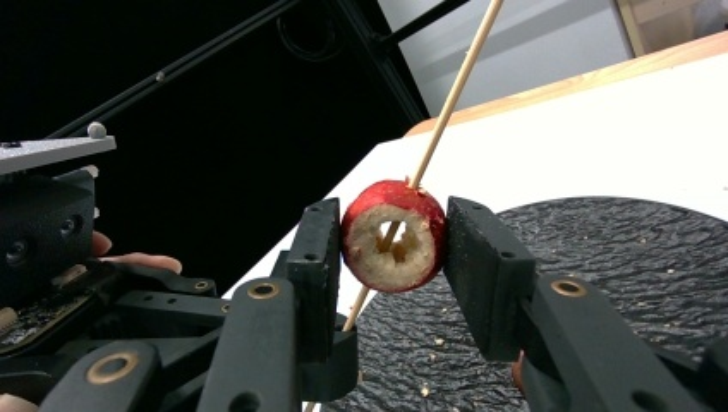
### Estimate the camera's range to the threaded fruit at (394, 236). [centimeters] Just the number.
8.8

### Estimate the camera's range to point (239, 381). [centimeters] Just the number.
4.8

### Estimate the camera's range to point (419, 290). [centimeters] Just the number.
24.2

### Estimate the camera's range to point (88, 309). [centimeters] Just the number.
12.6

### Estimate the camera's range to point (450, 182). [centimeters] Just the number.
38.0

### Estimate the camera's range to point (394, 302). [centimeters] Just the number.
24.4

